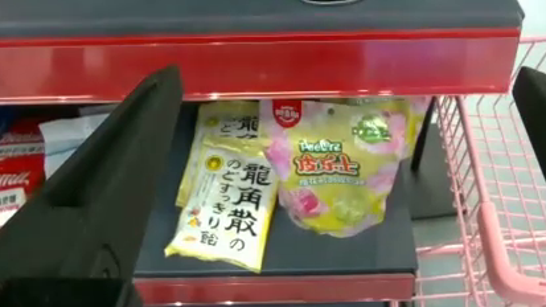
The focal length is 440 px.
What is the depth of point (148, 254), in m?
0.60
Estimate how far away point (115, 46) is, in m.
0.26
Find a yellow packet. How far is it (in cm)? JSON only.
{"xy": [333, 143], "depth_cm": 51.4}
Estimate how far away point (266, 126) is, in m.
0.53
